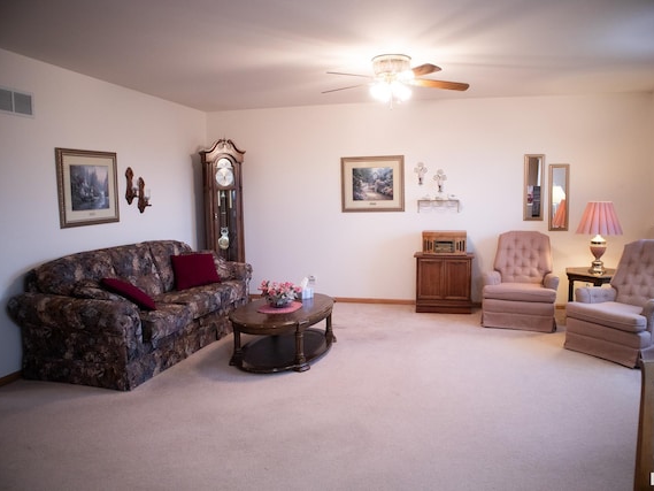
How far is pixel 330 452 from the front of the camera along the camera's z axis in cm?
281

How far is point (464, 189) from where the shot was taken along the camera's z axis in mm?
6199

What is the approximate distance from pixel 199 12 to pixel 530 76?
133 inches

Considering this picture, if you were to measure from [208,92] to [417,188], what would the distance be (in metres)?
2.87

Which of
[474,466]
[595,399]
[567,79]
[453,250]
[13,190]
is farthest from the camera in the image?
[453,250]

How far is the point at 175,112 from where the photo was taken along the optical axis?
620 centimetres

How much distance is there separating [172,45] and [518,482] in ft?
12.4

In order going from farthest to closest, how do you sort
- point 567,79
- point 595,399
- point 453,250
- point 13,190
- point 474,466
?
1. point 453,250
2. point 567,79
3. point 13,190
4. point 595,399
5. point 474,466

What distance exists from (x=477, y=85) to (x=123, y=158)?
3.97m

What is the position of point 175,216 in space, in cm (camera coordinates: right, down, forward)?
(-196, -37, 624)

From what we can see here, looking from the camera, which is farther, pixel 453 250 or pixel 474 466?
pixel 453 250

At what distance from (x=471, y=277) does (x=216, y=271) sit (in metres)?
3.21

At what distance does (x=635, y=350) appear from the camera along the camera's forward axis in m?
3.97

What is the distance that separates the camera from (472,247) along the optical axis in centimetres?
620

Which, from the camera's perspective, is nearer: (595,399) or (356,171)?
(595,399)

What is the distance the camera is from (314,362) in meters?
4.28

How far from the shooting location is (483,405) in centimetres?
337

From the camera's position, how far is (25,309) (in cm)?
391

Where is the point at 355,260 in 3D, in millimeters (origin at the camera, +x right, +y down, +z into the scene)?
(399, 207, 6625)

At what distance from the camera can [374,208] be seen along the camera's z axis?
6.49 m

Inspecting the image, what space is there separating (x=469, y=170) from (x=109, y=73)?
427 cm

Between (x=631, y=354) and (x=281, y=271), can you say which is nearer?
(x=631, y=354)

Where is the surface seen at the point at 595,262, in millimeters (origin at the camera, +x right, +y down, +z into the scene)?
(3002, 192, 5276)
